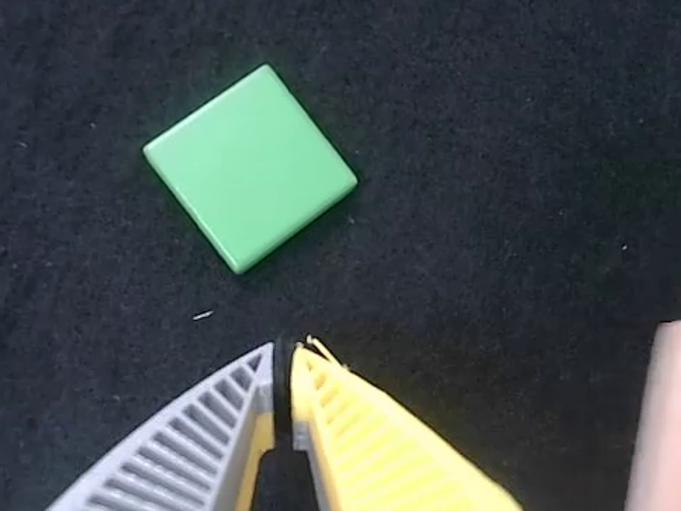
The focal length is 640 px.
### Taking the surface at x=258, y=240 as the closer one, how much farther is the surface at x=647, y=83 (m)?
0.026 meters.

### Estimate how far the surface at x=532, y=225 lies from the green square at x=248, y=168 in the physical scene. Measure in m.
0.070 meters.

### camera to the green square at x=248, y=168 distance pls
Measure in m.
0.143 meters.

### the surface at x=45, y=149 further than 0.07 meters from cam
(yes/no)
Yes.

### At what distance from the camera does the surface at x=372, y=278 appear (m)?
0.151 meters.

### What's the 3D distance the surface at x=647, y=83 to the surface at x=372, y=278 (m)?
0.088 meters.

